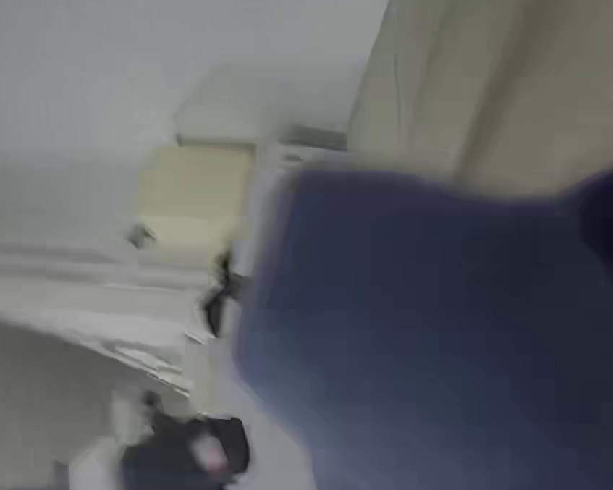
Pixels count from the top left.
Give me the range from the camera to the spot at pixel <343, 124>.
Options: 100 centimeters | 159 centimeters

159 centimeters

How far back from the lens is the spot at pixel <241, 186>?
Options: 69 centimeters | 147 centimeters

147 centimeters

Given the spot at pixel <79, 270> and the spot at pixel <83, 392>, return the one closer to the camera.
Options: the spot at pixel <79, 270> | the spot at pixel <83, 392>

the spot at pixel <79, 270>

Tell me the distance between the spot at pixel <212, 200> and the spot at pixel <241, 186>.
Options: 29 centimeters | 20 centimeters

20 centimeters

